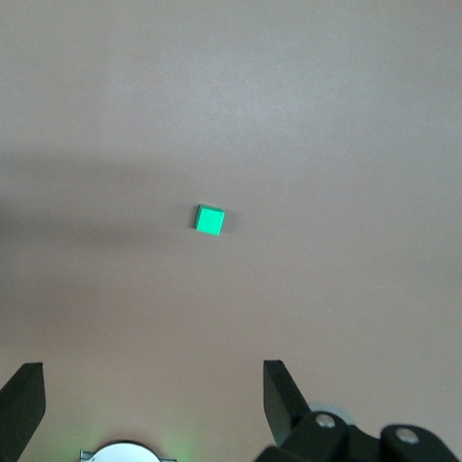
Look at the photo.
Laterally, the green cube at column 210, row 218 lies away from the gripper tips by 61 mm right.
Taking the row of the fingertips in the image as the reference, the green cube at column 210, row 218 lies above it.
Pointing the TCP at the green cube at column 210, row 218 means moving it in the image up.
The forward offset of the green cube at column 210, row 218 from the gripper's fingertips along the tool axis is 401 mm.
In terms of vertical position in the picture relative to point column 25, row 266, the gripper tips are further down.
